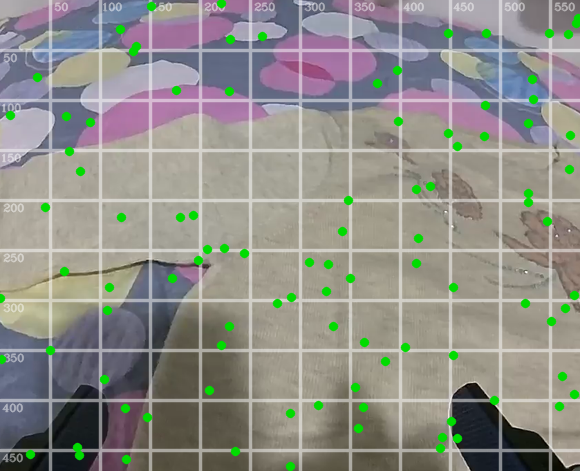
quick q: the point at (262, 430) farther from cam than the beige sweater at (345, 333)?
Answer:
No
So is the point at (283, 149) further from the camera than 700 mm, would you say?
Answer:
No
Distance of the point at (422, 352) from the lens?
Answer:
195 mm
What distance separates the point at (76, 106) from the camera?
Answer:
367 mm
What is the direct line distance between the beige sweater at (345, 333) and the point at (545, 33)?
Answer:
811 mm
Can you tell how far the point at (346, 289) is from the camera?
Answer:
223 mm
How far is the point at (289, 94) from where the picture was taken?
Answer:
398 mm
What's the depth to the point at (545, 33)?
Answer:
667 mm
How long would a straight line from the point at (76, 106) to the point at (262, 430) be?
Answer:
354 mm
